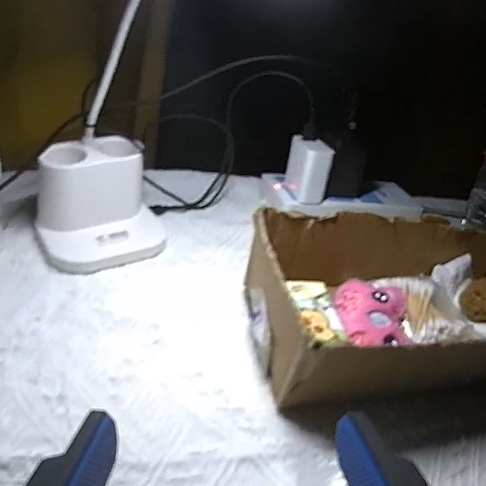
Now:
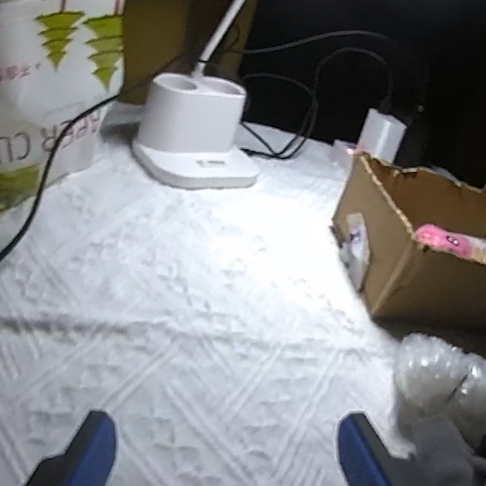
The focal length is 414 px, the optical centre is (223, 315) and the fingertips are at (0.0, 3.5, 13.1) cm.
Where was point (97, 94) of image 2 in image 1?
out of view
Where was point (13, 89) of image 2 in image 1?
out of view
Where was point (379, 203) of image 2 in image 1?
[274, 281]
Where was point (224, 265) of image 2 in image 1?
[111, 370]
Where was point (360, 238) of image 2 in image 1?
[261, 319]
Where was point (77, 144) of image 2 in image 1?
out of view
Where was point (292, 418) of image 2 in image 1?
out of view
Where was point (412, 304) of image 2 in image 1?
[321, 392]
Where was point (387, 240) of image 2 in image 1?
[284, 326]
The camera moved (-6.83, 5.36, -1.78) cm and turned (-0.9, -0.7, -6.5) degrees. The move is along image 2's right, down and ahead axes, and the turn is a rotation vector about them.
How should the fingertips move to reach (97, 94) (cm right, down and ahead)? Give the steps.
Match in image 1: out of view, so can't triangulate
Depth: about 26.1 cm
Right of the camera: about -9.2 cm
Down from the camera: about -16.2 cm
From the fingertips = (right, down, depth) - fingertips = (-9.2, -16.2, 26.1) - (0.0, 3.5, 13.1) = (-9.2, -19.7, 13.0) cm
Between the fingers? no
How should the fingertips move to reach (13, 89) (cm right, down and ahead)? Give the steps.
Match in image 1: out of view, so can't triangulate
Depth: about 19.9 cm
Right of the camera: about -12.7 cm
Down from the camera: about -13.7 cm
From the fingertips = (right, down, depth) - fingertips = (-12.7, -13.7, 19.9) - (0.0, 3.5, 13.1) = (-12.7, -17.2, 6.8) cm
Between the fingers? no
